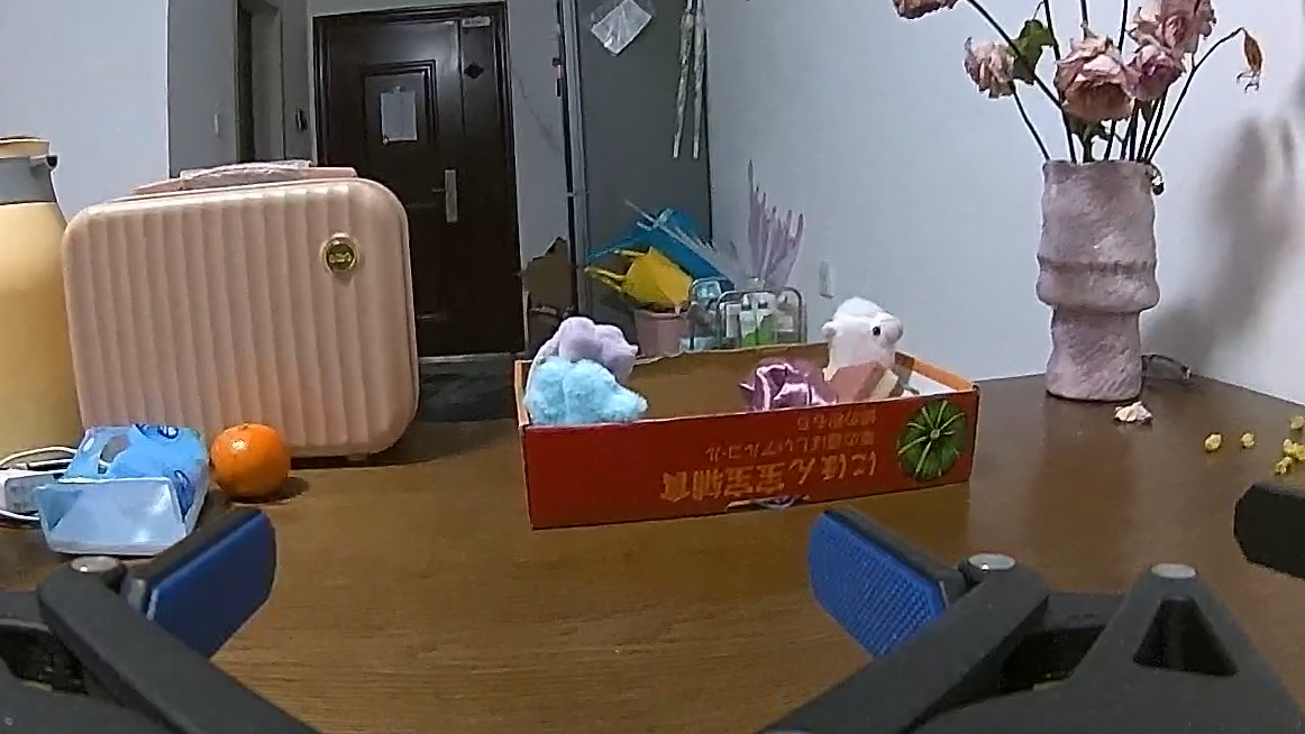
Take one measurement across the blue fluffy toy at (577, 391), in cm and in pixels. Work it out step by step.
Physical span ~ 7.3 cm
Edges: (526, 391), (632, 391)
Span in the image = 632 - 526 = 106 px
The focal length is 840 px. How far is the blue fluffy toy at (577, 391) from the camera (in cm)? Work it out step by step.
Depth = focal length * physical span / span in the image = 840 * 7.3 / 106 = 57.8 cm
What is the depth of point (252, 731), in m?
0.062
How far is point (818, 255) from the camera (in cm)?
212.2
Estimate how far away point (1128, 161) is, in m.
0.657
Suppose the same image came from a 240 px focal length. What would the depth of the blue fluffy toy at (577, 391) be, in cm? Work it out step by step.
Depth = focal length * physical span / span in the image = 240 * 7.3 / 106 = 16.5 cm
